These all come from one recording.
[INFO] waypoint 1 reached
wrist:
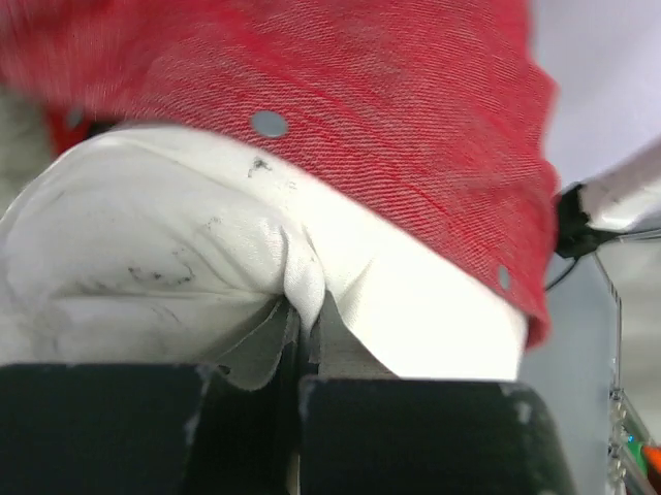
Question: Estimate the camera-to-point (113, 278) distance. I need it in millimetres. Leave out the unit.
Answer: 141

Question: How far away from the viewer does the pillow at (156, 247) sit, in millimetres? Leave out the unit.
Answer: 139

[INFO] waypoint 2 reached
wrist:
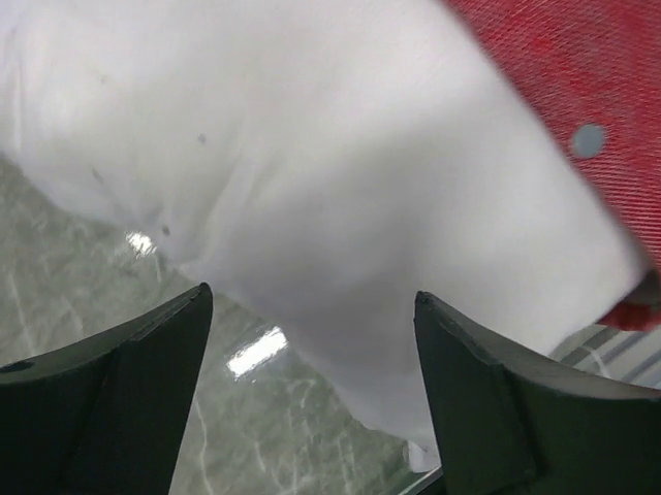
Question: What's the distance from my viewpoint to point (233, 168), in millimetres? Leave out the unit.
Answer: 136

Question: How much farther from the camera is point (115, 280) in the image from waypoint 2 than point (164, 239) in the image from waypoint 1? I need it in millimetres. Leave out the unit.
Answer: 155

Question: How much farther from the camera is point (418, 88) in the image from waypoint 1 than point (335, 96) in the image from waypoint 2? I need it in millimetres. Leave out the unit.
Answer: 59

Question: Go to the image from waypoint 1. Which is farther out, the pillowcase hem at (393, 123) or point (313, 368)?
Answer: pillowcase hem at (393, 123)

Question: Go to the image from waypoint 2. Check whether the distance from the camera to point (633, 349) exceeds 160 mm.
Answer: yes

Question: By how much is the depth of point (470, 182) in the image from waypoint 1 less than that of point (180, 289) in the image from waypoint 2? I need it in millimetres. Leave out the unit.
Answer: 111

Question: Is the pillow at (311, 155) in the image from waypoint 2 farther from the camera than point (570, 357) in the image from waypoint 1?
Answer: no

